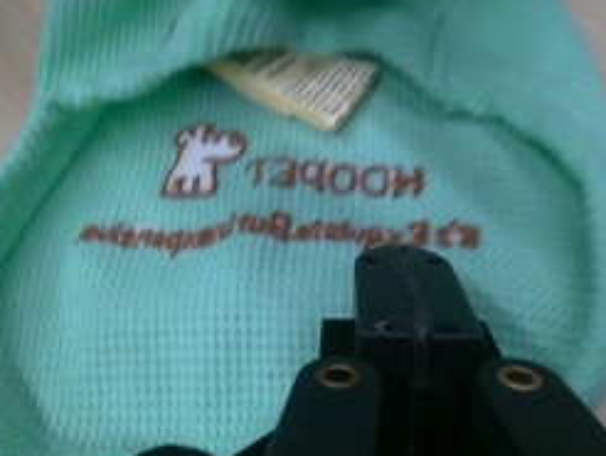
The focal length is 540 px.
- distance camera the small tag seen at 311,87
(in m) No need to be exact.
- 0.14 m
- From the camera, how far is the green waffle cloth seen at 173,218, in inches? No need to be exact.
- 5 in
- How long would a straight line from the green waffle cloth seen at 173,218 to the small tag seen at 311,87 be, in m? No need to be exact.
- 0.05 m
